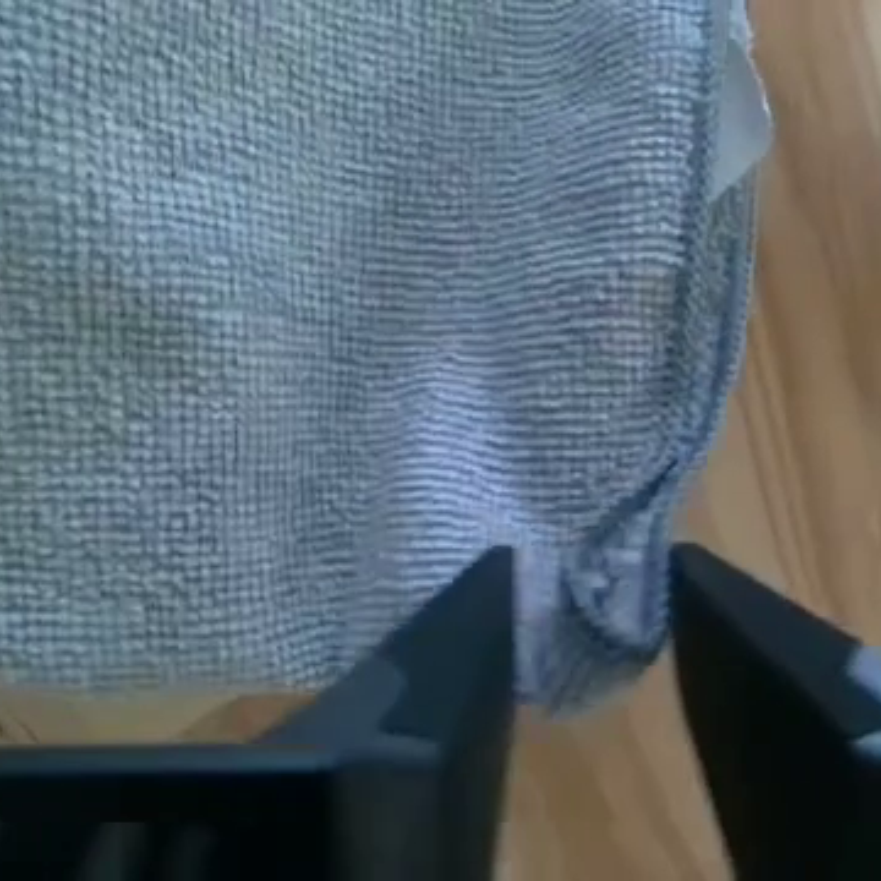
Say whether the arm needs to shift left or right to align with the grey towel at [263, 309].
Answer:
left
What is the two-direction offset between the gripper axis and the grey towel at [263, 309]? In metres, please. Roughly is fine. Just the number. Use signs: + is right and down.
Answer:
[-0.05, -0.03]
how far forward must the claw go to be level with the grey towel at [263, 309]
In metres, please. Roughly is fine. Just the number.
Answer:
0.03
